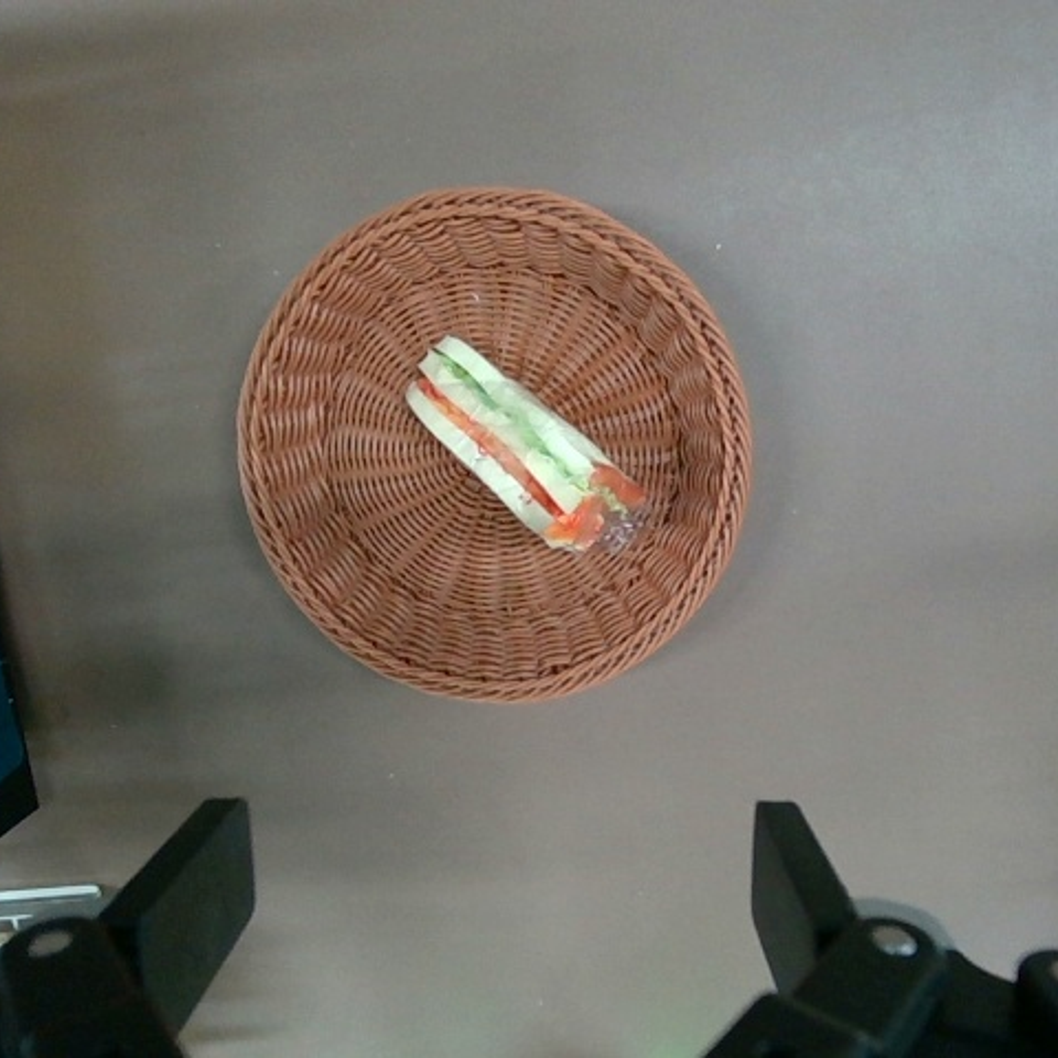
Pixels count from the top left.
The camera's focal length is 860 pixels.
the round reddish-brown basket at (349, 505) real width (cm): 29.2
the sandwich at (519, 444) depth estimate (cm): 43.6
